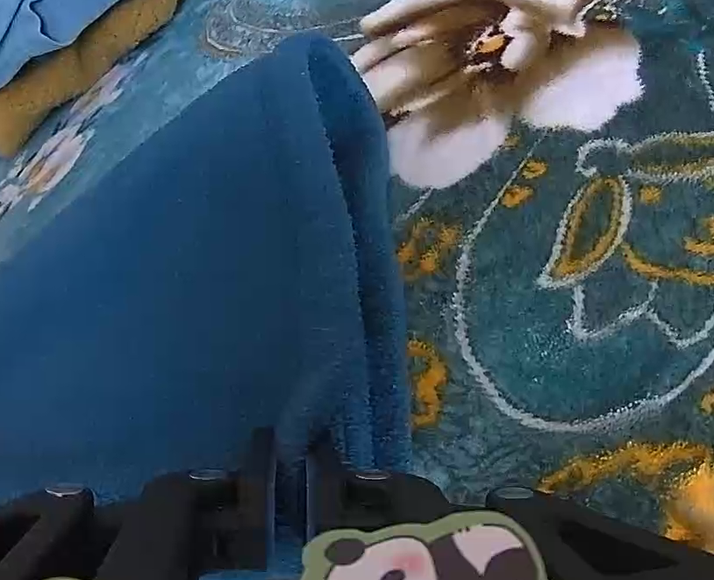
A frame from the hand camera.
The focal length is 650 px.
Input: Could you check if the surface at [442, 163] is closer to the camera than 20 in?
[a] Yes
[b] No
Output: a
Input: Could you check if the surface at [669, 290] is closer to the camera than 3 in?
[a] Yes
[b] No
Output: b
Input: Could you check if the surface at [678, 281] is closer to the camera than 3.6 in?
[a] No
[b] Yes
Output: a
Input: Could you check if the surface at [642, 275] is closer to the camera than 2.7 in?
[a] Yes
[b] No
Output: b
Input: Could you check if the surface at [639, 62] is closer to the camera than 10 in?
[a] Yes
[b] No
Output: a
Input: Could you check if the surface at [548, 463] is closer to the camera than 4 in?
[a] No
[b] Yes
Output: a
